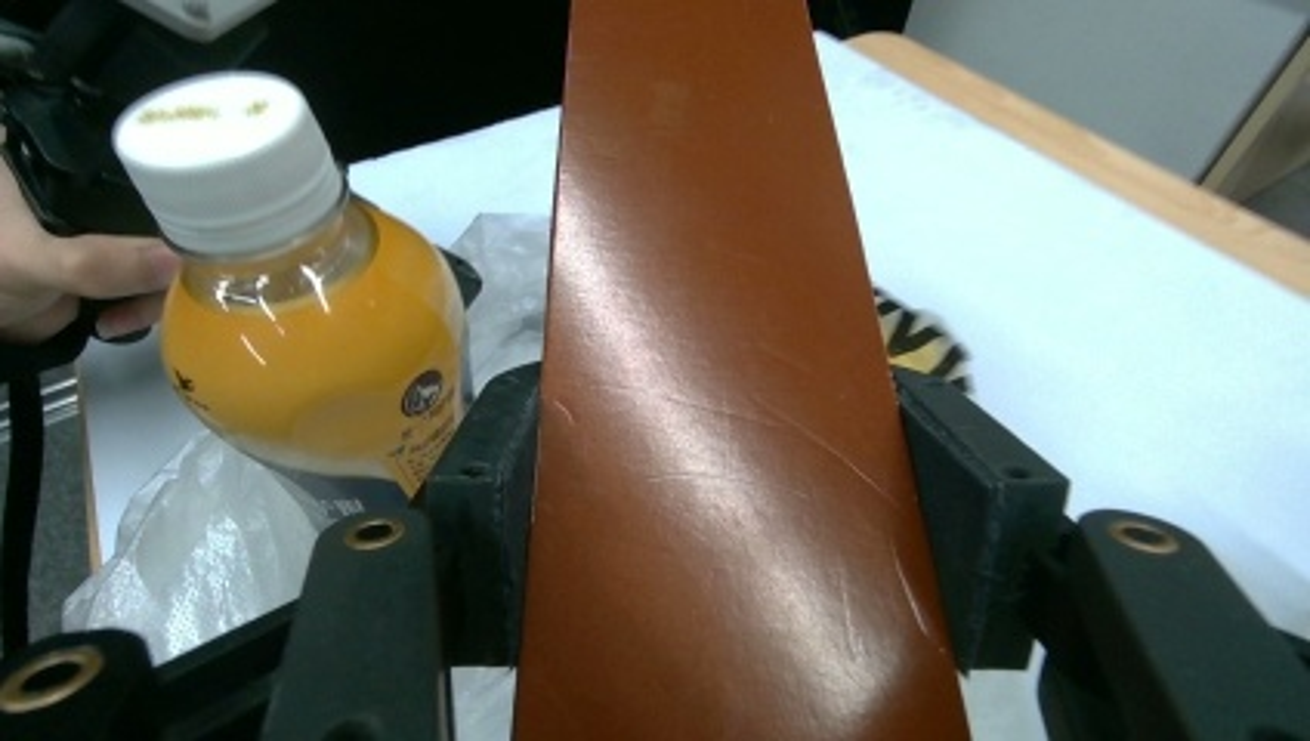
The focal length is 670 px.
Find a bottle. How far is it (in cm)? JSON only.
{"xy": [310, 325], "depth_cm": 12.2}
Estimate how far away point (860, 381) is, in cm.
9.3
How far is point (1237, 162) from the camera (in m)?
1.146
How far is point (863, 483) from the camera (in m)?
0.084
